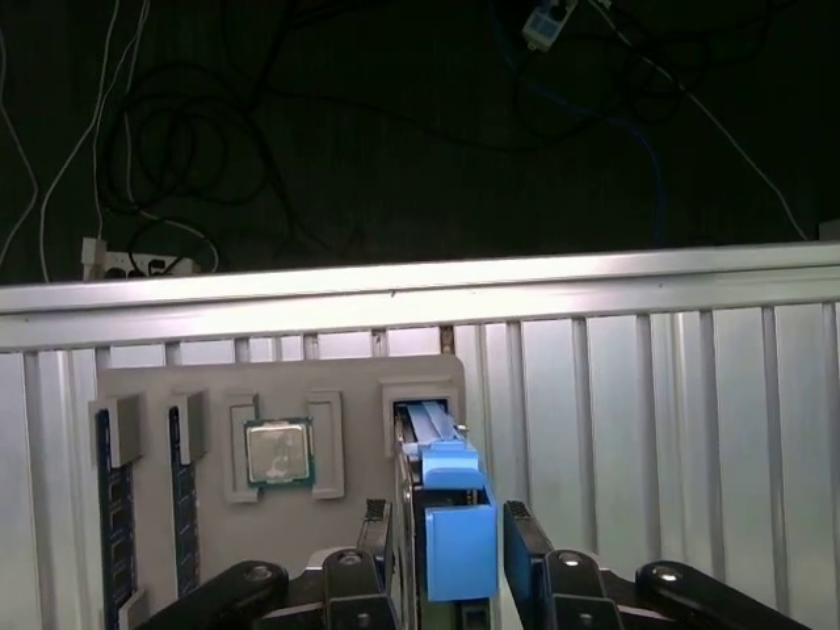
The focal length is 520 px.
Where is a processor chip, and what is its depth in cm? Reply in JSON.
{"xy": [278, 453], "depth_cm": 28.1}
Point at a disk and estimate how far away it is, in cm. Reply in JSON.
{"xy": [432, 423], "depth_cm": 22.1}
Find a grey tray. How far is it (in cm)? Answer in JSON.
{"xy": [344, 383], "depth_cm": 29.4}
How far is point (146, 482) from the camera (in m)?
0.288
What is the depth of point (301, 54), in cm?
111.2
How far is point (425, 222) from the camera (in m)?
1.132
